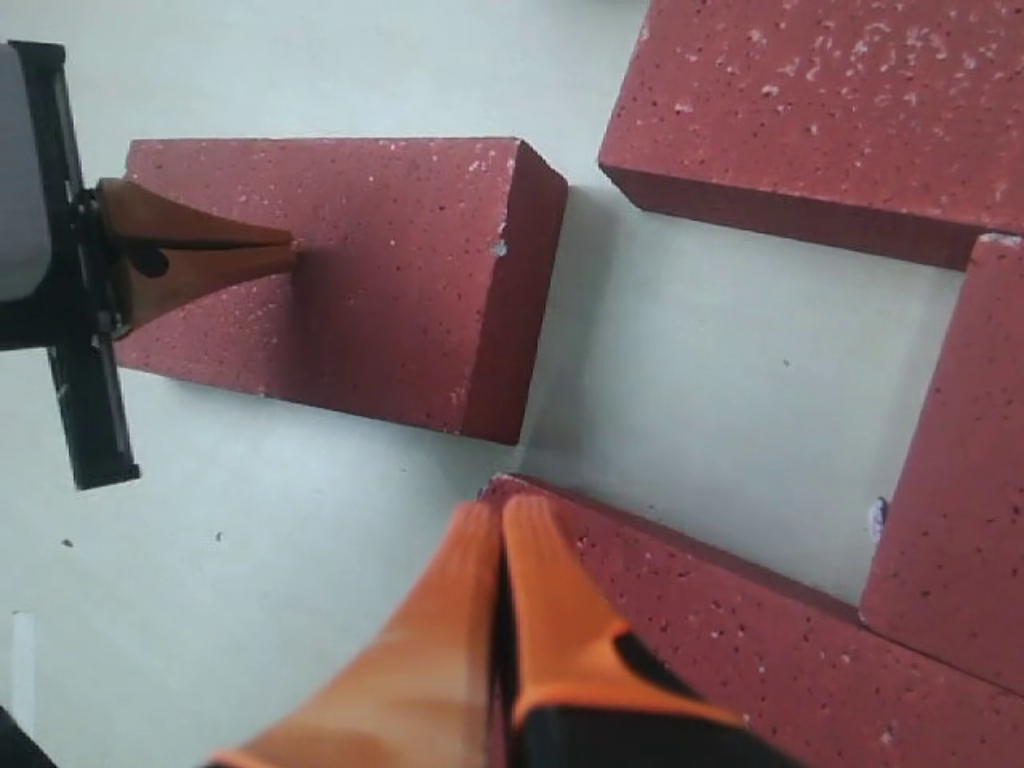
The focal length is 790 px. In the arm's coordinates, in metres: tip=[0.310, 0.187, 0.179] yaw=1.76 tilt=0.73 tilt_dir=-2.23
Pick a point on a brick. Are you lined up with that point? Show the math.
Brick: pixel (407, 316)
Spot straight below the gripper: (770, 523)
Gap right in the picture ≈ -0.120 m
Gap up in the picture ≈ 0.076 m
Picture right, in the arm's axes = (cos(yaw), sin(yaw)) = (cos(1.76), sin(1.76)) = (-0.188, 0.982)
Picture up, in the arm's axes = (-sin(yaw), cos(yaw)) = (-0.982, -0.188)
Move = gap right × picture right + gap up × picture up = -0.120 × (-0.188, 0.982) + 0.076 × (-0.982, -0.188) = (-0.052, -0.132) m
Target = tip + move = (0.310, 0.187) + (-0.052, -0.132) = (0.258, 0.055) m
Length of the move = √((-0.052)² + (-0.132)²) = 0.142 m
Lined up (within 0.02 m)? 0.142 ≥ 0.02, so no
